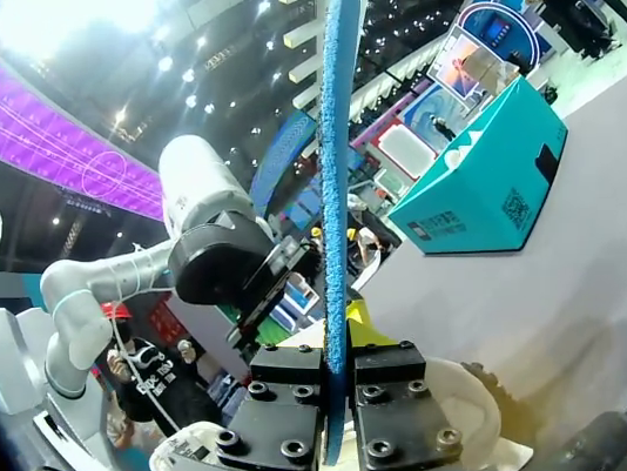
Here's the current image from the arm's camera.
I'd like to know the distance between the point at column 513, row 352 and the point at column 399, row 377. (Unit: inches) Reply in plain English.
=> The point at column 399, row 377 lies at a distance from the point at column 513, row 352 of about 6.8 inches.
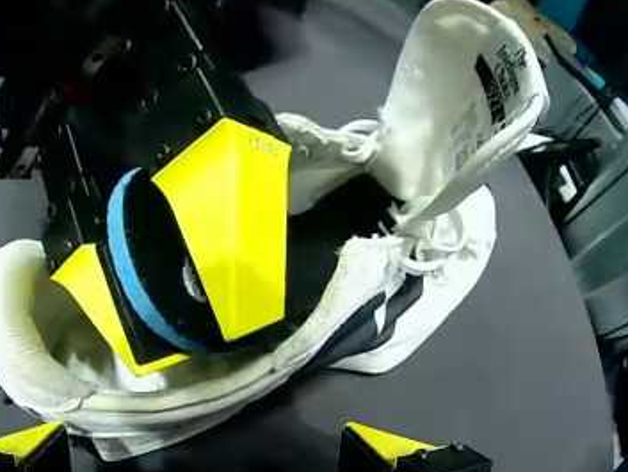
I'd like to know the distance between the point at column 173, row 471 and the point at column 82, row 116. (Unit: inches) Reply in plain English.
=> The point at column 82, row 116 lies at a distance from the point at column 173, row 471 of about 6.4 inches.
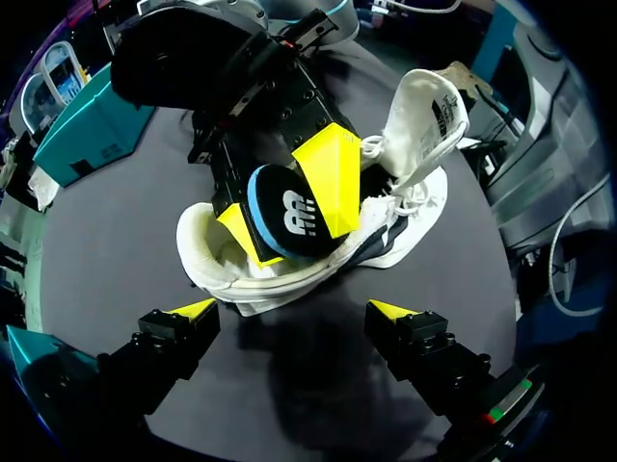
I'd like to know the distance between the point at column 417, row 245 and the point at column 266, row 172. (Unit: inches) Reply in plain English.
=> The point at column 266, row 172 lies at a distance from the point at column 417, row 245 of about 8.0 inches.
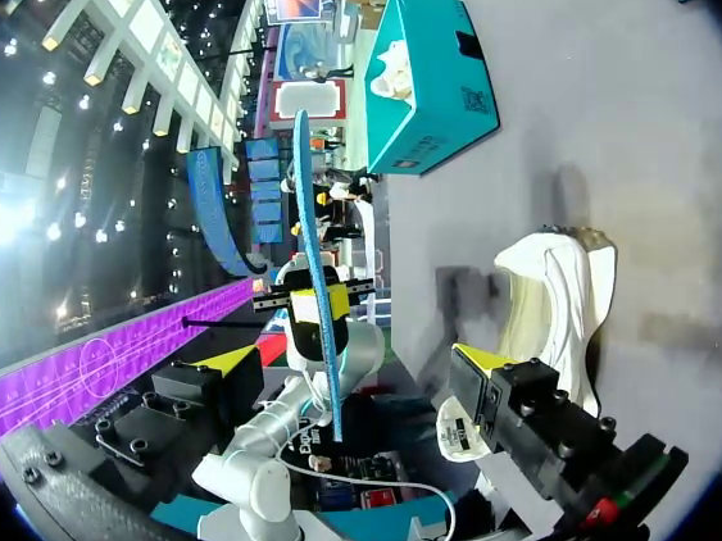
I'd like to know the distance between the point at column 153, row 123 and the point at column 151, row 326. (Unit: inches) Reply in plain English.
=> The point at column 151, row 326 lies at a distance from the point at column 153, row 123 of about 200.5 inches.
